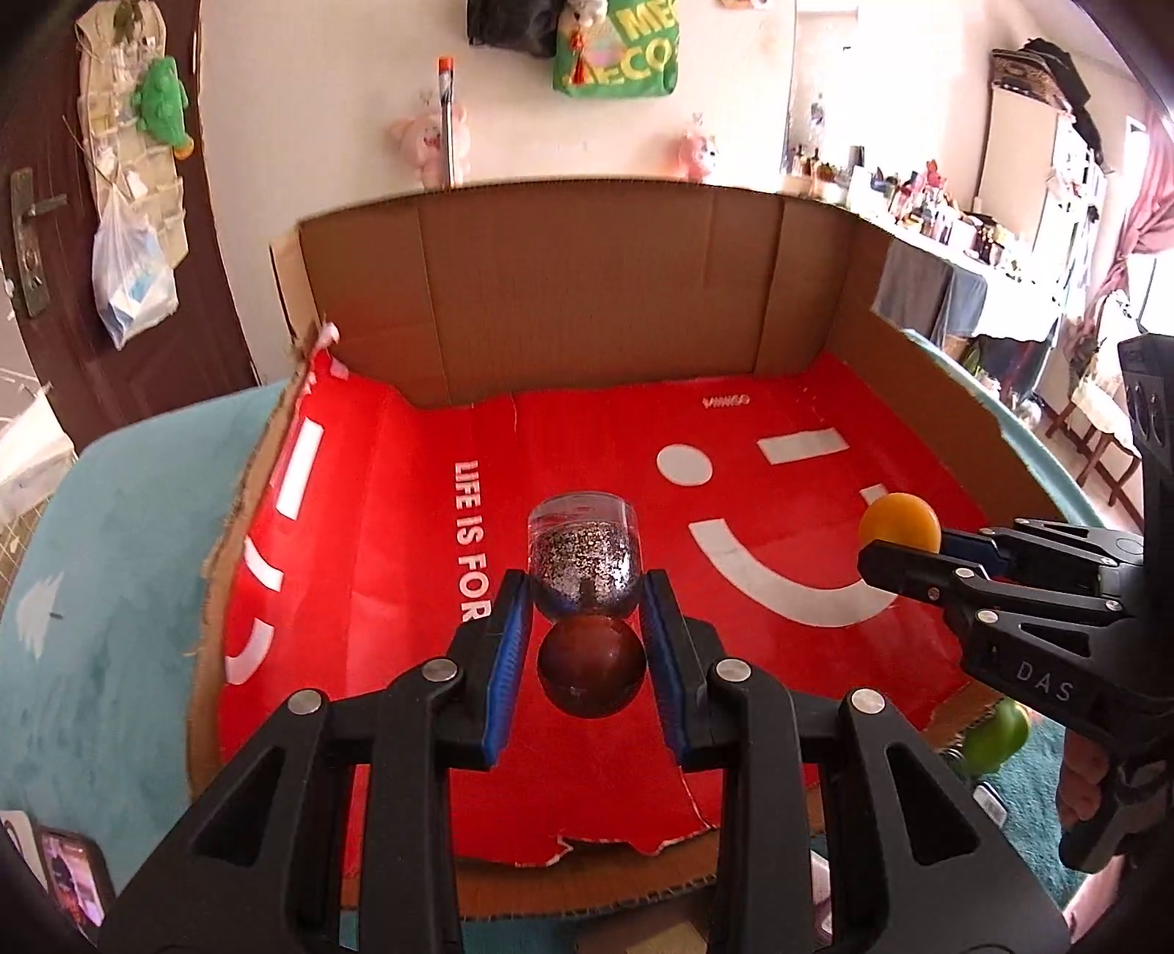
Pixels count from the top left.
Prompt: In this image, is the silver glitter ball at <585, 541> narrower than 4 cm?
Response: yes

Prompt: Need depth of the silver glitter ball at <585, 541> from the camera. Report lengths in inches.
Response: 4.4

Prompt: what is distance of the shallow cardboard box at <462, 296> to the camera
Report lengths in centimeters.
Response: 23.4

